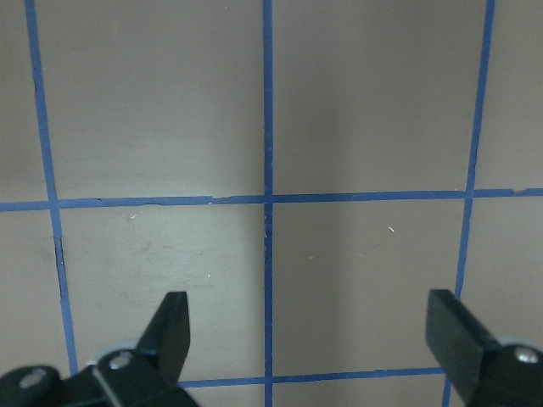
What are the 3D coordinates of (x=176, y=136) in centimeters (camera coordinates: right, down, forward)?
(-11.2, -7.1, 43.5)

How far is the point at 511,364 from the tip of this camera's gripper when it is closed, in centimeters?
7.7

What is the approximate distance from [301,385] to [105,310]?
263mm

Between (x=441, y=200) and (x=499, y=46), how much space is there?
182mm

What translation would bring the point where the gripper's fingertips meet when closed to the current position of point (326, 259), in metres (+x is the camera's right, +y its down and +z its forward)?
(0.046, 0.031, 0.320)

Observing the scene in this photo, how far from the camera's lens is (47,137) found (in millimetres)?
425

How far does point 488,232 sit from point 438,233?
6.4 centimetres

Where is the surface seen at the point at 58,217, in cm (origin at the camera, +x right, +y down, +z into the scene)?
(-24.6, 1.7, 44.4)

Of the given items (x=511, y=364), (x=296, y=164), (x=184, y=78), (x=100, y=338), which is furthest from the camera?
(x=100, y=338)

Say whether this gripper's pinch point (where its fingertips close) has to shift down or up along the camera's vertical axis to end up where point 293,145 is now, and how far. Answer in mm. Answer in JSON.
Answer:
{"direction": "up", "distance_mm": 102}

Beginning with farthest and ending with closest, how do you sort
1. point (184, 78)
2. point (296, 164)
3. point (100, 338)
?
point (100, 338) > point (296, 164) > point (184, 78)

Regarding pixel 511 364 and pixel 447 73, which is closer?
pixel 511 364

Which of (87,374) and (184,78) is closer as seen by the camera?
(87,374)

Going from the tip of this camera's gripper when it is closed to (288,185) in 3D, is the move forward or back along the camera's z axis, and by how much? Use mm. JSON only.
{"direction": "forward", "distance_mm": 297}

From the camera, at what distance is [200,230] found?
1.509 ft

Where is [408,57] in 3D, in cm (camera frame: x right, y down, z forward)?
(14.2, -15.9, 43.4)

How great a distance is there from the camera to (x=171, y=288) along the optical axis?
1.552 feet

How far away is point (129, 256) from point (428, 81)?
15.47 inches

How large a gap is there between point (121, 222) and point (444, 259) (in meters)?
0.388

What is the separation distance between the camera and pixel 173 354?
12.4cm

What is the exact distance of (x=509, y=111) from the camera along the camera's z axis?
45.6 cm

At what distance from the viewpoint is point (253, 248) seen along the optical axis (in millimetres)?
469

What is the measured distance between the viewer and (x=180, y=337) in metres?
0.132

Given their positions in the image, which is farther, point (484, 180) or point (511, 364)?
point (484, 180)

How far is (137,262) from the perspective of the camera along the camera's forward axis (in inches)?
18.22

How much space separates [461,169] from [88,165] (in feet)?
1.391

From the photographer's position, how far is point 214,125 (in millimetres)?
435
